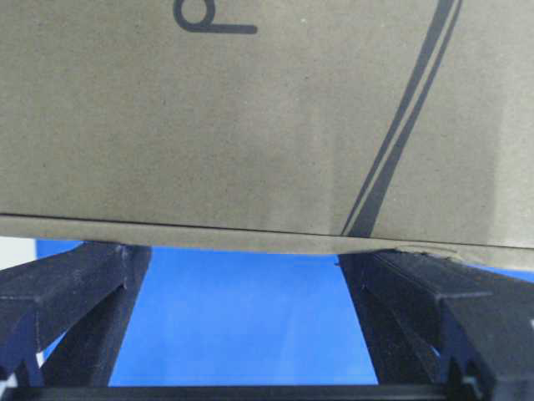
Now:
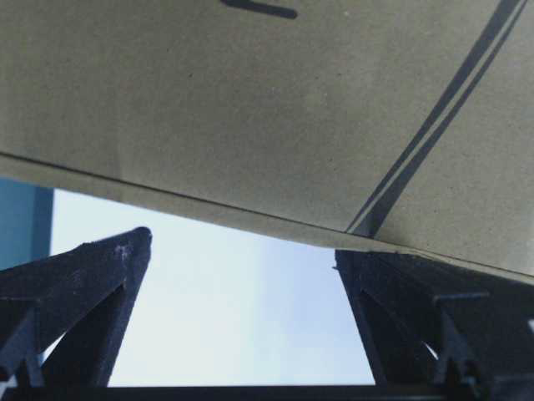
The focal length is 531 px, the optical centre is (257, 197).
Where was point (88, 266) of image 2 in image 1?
on the gripper
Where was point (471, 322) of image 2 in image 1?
on the gripper
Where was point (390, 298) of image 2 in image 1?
on the gripper
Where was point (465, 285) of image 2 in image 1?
on the gripper
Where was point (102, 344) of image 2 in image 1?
on the gripper
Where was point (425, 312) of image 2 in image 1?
on the gripper
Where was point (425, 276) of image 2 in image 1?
on the gripper
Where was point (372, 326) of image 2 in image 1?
on the gripper
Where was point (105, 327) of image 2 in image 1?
on the gripper
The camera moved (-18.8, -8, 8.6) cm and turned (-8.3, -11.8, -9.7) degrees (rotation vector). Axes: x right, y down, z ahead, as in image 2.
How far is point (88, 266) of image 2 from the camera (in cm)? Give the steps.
Match in image 1: it moves with the camera, so can't triangulate
Estimated depth ~ 11.6 cm
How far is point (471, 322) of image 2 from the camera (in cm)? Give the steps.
Match in image 1: it moves with the camera, so can't triangulate
Estimated depth ~ 9.0 cm
